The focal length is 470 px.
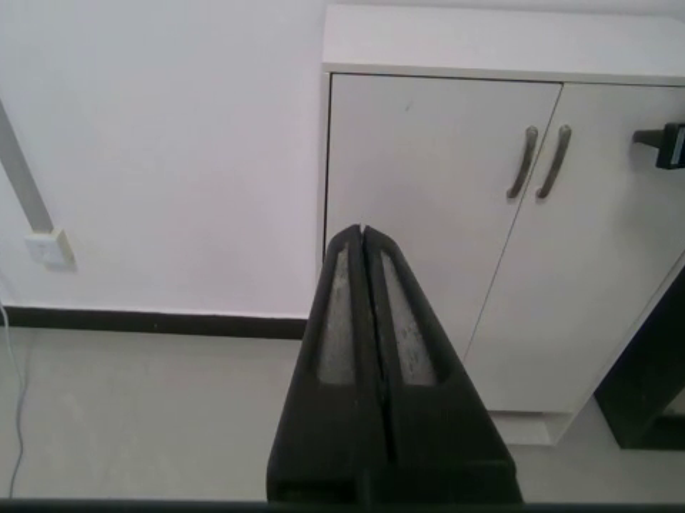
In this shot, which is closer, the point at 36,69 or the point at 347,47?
the point at 347,47

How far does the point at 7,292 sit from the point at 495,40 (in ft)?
3.39

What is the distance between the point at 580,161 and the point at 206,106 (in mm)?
516

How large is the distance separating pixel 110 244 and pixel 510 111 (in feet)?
2.44

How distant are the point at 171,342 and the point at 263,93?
1.971 ft

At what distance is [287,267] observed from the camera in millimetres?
916

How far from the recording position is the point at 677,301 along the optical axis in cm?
76.2

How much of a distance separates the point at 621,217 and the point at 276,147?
1.608ft

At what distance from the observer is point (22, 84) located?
67.7cm

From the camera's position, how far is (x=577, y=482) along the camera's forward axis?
2.821 ft

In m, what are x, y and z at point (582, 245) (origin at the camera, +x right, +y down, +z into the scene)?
(0.288, -0.013, 0.572)

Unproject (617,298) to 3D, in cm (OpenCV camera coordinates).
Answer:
(36.3, 5.6, 63.1)

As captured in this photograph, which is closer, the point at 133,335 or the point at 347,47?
the point at 347,47

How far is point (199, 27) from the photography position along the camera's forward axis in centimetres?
63.3

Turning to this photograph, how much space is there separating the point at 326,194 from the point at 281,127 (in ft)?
0.90

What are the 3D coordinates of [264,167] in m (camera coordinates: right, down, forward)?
(-0.131, -0.148, 0.772)

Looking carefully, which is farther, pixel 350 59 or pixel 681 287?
pixel 681 287

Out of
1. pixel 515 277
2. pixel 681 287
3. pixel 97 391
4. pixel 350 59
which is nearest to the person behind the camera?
pixel 350 59

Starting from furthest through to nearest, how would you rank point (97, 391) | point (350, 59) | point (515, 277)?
point (97, 391), point (515, 277), point (350, 59)

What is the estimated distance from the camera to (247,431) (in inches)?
34.69

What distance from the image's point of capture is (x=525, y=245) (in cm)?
57.1

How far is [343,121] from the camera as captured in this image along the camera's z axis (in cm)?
45.1

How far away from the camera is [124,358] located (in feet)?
3.21
